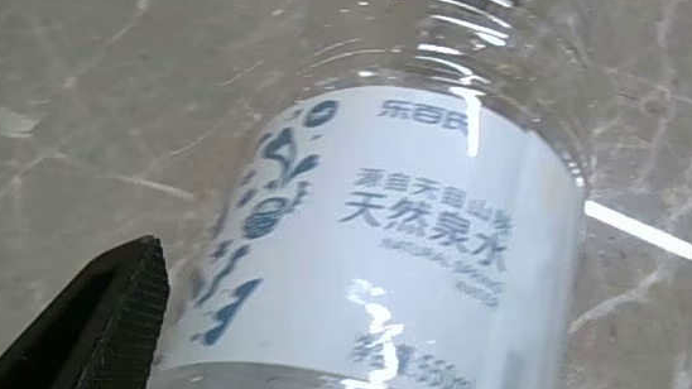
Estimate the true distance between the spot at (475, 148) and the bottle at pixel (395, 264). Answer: 26 millimetres
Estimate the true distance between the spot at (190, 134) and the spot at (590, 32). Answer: 120 millimetres
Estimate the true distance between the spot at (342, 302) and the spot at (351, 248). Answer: 9 millimetres
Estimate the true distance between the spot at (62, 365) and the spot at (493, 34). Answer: 102 millimetres
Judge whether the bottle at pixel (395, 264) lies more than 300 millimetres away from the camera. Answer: no
